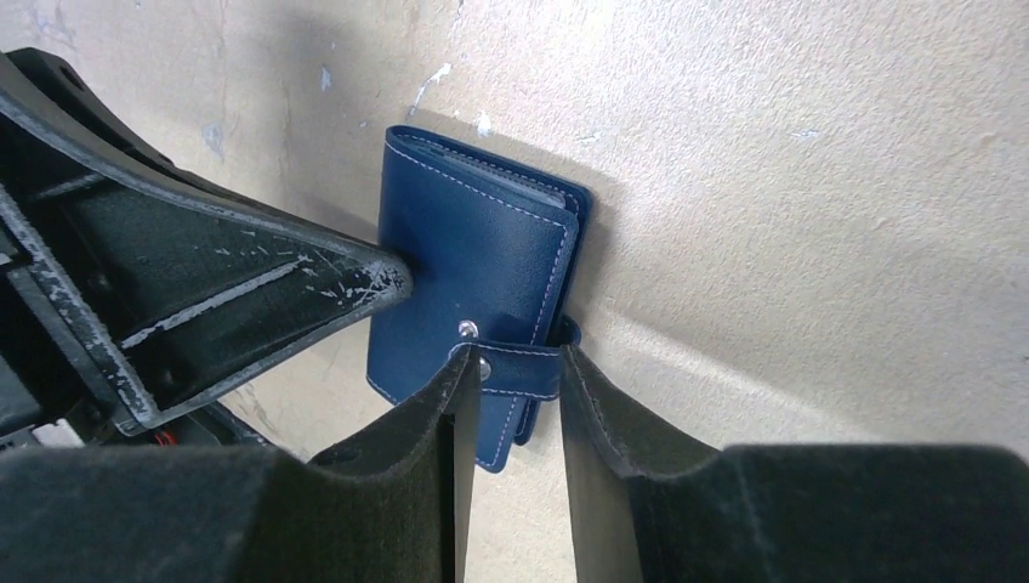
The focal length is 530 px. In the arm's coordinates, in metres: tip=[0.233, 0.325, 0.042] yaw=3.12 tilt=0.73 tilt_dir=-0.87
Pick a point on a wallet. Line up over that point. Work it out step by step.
Wallet: at (483, 219)
Going straight down, the gripper lands at: (543, 335)
Gap right in the picture ≈ -0.019 m
Gap up in the picture ≈ 0.034 m
Picture right, in the arm's axes = (cos(yaw), sin(yaw)) = (cos(3.12), sin(3.12)) = (-1.000, 0.022)
Picture up, in the arm's axes = (-sin(yaw), cos(yaw)) = (-0.022, -1.000)
Move = gap right × picture right + gap up × picture up = -0.019 × (-1.000, 0.022) + 0.034 × (-0.022, -1.000) = (0.018, -0.034) m
New position = tip + move = (0.233, 0.325) + (0.018, -0.034) = (0.251, 0.291) m
Length of the move = √(0.018² + (-0.034)²) = 0.038 m
Lined up before moving (within 0.02 m)? 0.038 ≥ 0.02, so no
